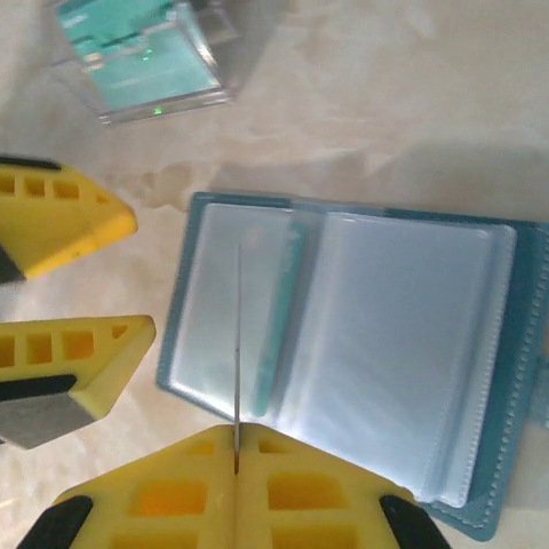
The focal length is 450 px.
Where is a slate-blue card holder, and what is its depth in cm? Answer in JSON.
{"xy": [402, 344], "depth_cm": 16.1}
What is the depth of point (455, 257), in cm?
15.4
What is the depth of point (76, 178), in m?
0.18
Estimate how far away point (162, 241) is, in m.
0.25
